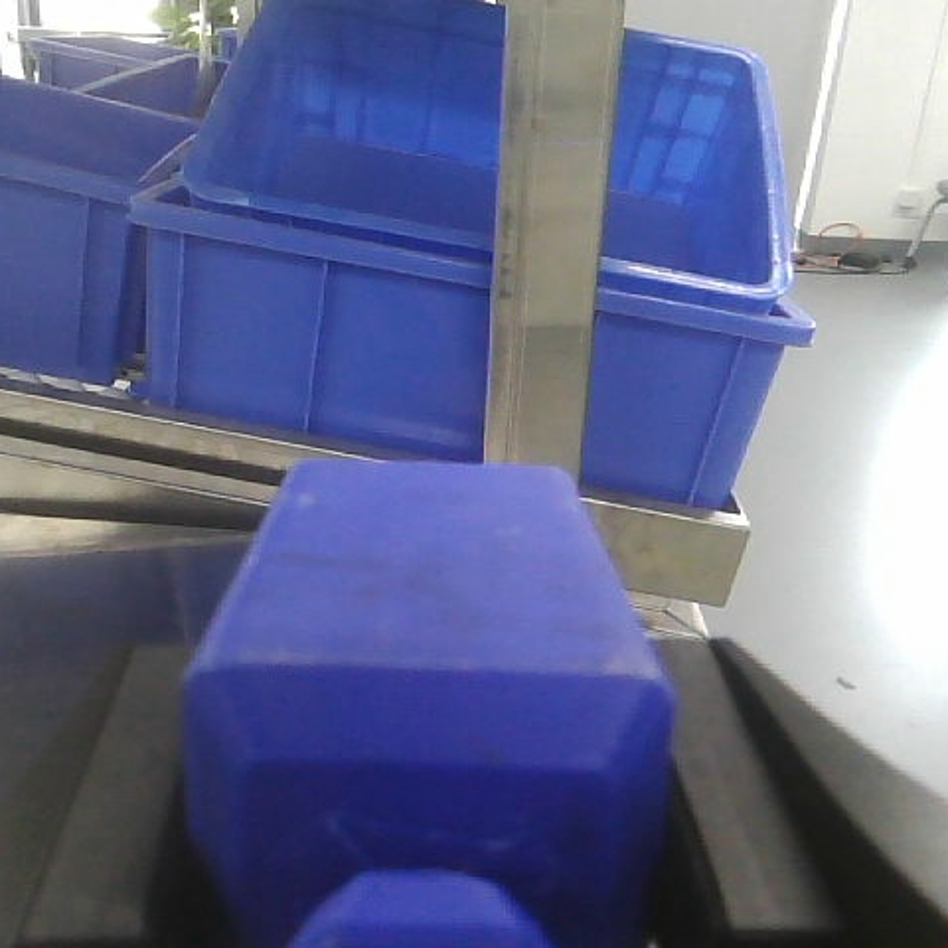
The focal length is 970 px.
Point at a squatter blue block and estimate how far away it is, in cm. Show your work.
Pixel: (427, 686)
Endpoints: (186, 704), (672, 704)
Size in pixels = 672 − 186 = 486 px
Physical size ≈ 3.9 cm
Distance from the camera = focal length × physical size / size in pixels = 970 × 3.9 / 486 = 7.8 cm
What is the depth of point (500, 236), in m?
0.59
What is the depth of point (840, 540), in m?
2.22
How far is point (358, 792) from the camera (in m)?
0.08
